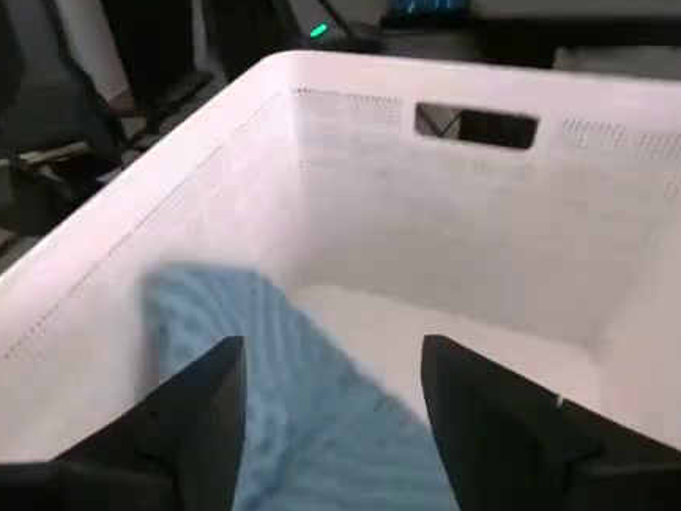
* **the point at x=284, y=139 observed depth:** 40.8 cm
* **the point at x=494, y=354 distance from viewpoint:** 42.8 cm
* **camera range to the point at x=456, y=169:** 37.8 cm
